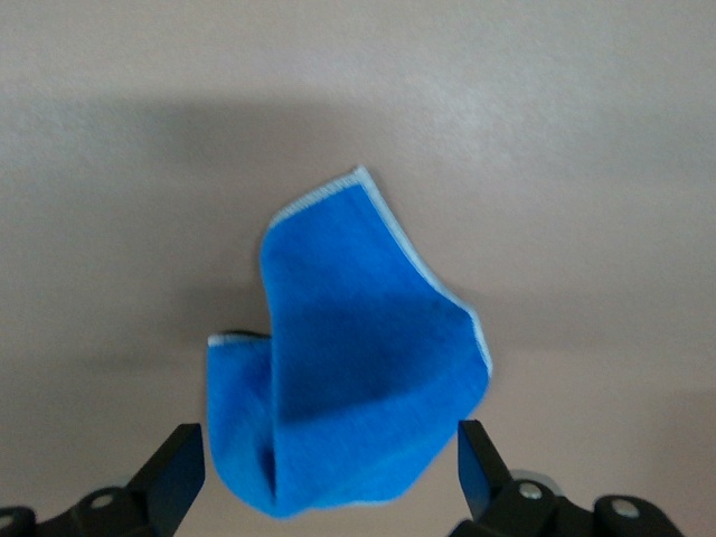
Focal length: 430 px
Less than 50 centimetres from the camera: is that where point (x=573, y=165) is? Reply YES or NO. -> YES.
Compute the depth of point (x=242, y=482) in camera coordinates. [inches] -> 8.4 inches.
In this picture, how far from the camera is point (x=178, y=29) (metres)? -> 0.192 metres.
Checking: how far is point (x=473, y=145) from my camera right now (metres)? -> 0.211 metres.
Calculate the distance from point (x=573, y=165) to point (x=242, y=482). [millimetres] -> 229 millimetres.
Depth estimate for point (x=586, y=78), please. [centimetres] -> 20.2 centimetres.
